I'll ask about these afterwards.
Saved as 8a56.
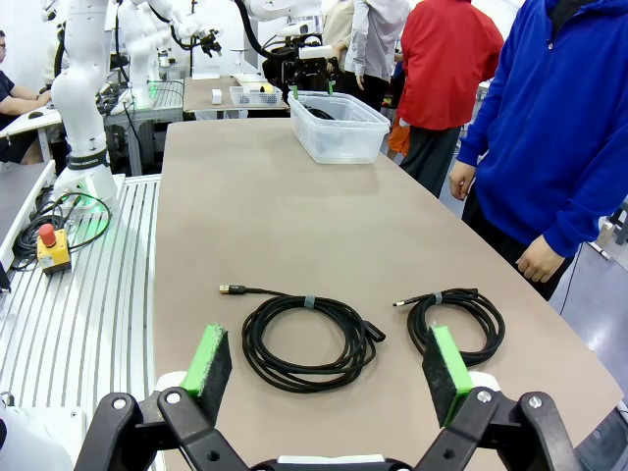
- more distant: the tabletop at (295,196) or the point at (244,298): The tabletop at (295,196)
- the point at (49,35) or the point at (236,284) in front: The point at (236,284)
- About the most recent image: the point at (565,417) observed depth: 13.0 inches
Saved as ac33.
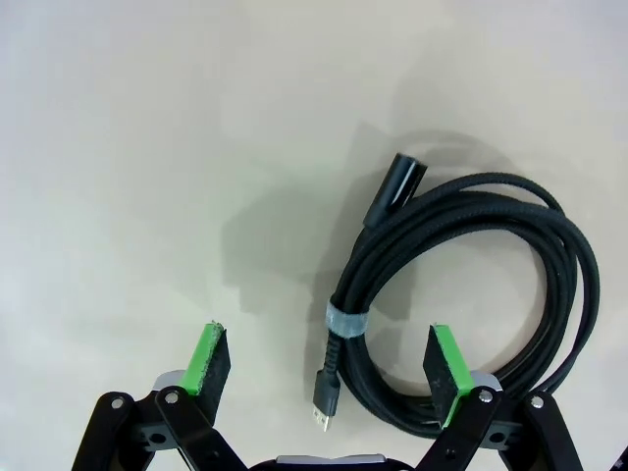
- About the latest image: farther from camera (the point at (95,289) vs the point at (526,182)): The point at (95,289)
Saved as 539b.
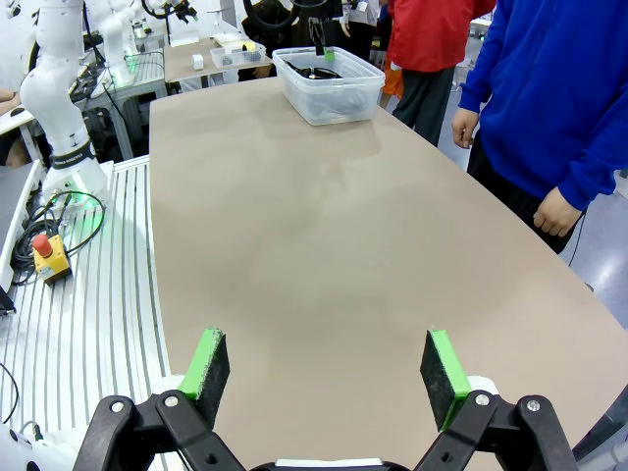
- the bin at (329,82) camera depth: 28.2 inches
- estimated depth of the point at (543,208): 25.9 inches
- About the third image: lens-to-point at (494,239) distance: 20.6 inches
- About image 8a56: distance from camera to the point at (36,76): 81.5 inches
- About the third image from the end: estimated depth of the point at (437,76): 61.1 inches
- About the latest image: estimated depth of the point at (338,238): 20.5 inches
